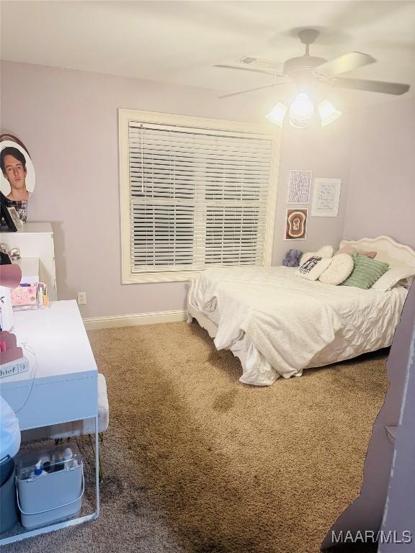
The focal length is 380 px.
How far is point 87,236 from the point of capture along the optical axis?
3.55 metres

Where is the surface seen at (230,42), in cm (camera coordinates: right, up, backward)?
(16, 158, -254)

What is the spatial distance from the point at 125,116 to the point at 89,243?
47.7 inches

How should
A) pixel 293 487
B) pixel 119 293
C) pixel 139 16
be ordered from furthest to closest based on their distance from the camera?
1. pixel 119 293
2. pixel 139 16
3. pixel 293 487

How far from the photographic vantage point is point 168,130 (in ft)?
12.0

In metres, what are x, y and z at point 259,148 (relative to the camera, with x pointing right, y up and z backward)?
(0.55, 1.37, -4.03)

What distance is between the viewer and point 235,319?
285cm

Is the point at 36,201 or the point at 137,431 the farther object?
the point at 36,201

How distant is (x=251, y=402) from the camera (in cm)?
257

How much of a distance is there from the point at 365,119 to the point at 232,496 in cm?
404

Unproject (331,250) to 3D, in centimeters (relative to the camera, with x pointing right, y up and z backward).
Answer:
(131, 27, -396)

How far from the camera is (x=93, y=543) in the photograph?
151cm

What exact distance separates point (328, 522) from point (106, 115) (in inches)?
134

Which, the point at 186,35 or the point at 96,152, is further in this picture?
the point at 96,152

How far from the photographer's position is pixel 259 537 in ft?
5.11

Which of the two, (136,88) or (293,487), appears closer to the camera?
(293,487)

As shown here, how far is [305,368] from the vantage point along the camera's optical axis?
3.05 meters

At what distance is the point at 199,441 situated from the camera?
7.01 feet

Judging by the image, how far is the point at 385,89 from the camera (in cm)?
244

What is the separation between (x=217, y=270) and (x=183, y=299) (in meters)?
0.54

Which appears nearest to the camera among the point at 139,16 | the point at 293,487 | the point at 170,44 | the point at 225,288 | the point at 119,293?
the point at 293,487

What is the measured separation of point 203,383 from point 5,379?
1.70 meters

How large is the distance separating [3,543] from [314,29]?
3065 mm
